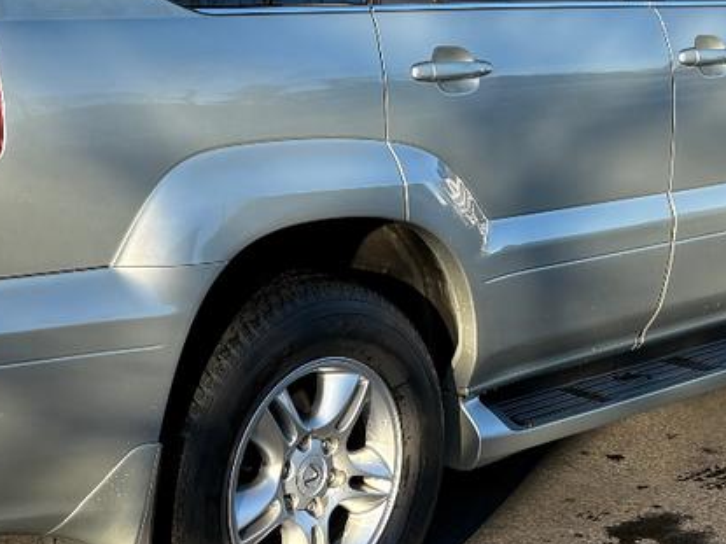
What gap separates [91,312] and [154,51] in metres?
0.50

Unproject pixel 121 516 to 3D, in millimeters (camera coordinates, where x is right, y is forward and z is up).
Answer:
(-451, 3219, -455)

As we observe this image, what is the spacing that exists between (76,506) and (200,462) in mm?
276

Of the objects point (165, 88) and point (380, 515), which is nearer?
point (165, 88)

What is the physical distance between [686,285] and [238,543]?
1485 millimetres

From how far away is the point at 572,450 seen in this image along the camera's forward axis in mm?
5007

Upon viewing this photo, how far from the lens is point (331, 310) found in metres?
3.50

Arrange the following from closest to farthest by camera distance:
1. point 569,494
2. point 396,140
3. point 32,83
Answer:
point 32,83
point 396,140
point 569,494

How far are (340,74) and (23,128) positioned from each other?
2.49ft

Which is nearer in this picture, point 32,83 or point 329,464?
point 32,83

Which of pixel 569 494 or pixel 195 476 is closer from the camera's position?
pixel 195 476

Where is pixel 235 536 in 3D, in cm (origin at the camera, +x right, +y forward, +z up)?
(-26, 348, -53)

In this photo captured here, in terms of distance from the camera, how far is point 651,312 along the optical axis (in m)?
4.35

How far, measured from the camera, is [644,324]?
4354 millimetres

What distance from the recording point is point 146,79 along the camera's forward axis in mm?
3125

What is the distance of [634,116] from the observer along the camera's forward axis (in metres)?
4.15

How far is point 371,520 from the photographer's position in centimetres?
376

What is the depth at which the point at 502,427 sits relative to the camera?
156 inches

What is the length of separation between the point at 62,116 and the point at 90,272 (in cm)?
29

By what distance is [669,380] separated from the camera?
4.35m

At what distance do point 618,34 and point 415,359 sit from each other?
3.26 ft

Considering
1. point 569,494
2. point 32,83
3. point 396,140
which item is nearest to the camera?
point 32,83

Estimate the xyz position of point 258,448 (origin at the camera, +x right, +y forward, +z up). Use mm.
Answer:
(-217, 3566, -363)
